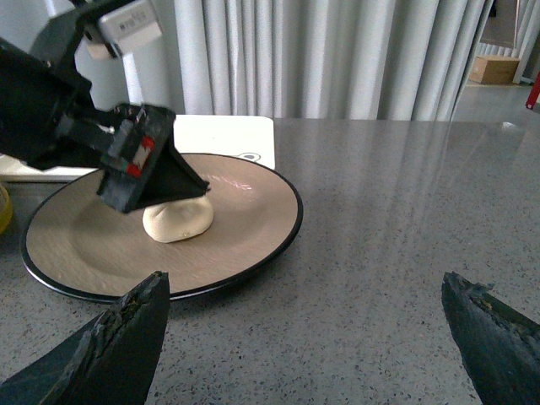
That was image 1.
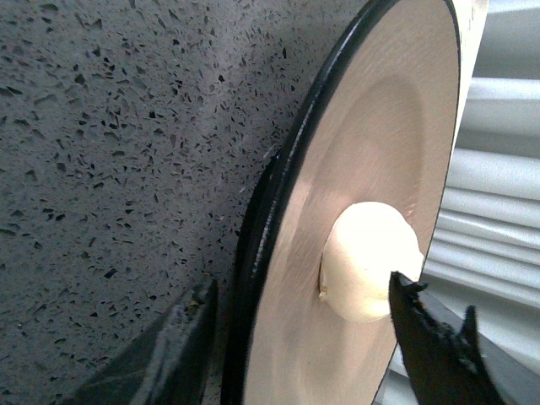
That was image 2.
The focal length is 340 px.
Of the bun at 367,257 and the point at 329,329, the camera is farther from the point at 329,329.
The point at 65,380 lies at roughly 88 mm from the camera.
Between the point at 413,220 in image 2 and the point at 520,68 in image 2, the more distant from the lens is the point at 520,68 in image 2.
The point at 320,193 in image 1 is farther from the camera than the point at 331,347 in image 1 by 194 mm.
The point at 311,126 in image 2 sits 67 mm from the camera.
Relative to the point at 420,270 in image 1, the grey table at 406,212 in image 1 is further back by 88 mm.
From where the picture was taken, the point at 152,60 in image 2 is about 89 mm away.
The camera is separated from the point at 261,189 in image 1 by 338 mm.
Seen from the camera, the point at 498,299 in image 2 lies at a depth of 516 mm.
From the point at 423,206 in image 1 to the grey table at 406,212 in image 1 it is 29 mm.
